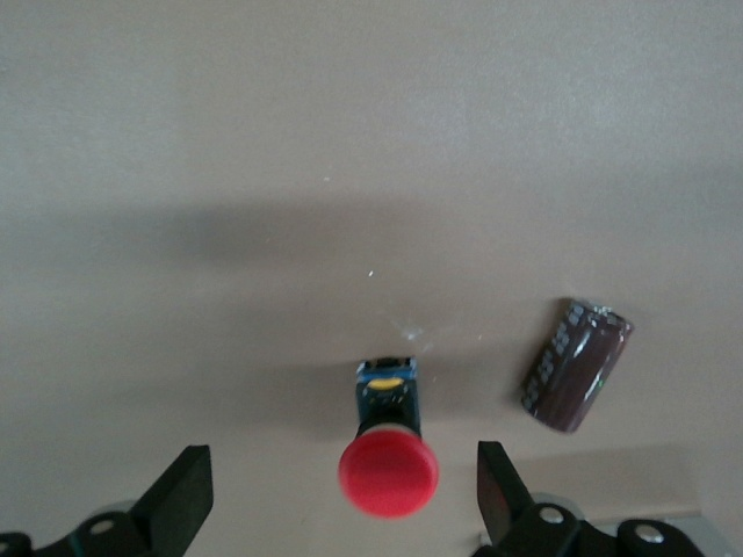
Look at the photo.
Prompt: Side offset from my fingertips to the dark cylinder? No need to be exact.
Response: 4 inches to the right.

Prompt: Align with the red button: left or right?
Response: Right.

Prompt: What's the approach distance from the fingertips to the dark cylinder? No need to be exact.
Response: About 2 inches.

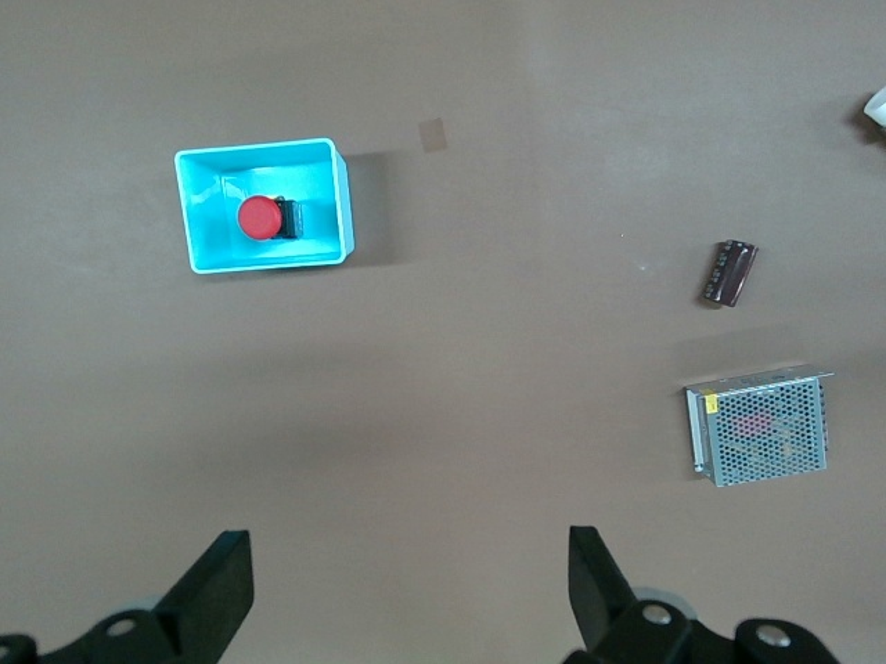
Prompt: Side offset from my fingertips to the red button @ (259, 217)? No need to be exact.
Response: 6 inches to the left.

Prompt: Align with the cyan box @ (320, 179): left or right?
Response: Left.

Prompt: What's the approach distance from the fingertips to the red button @ (259, 217)? No need to be exact.
Response: About 12 inches.

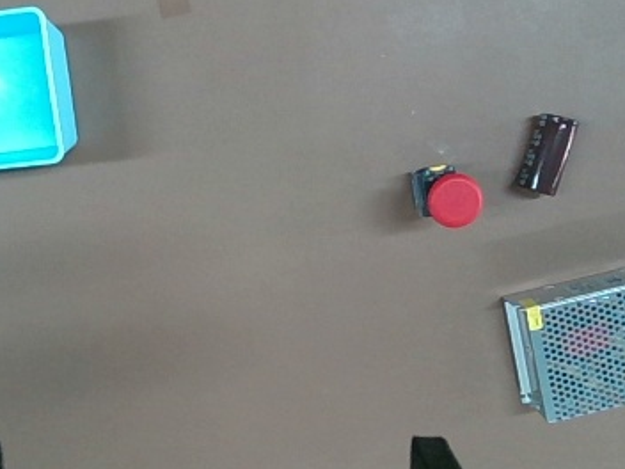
Prompt: Side offset from my fingertips to the cyan bin @ (63, 82)? No need to be exact.
Response: 5 inches to the left.

Prompt: What's the approach distance from the fingertips to the cyan bin @ (63, 82)? No need to be exact.
Response: About 14 inches.

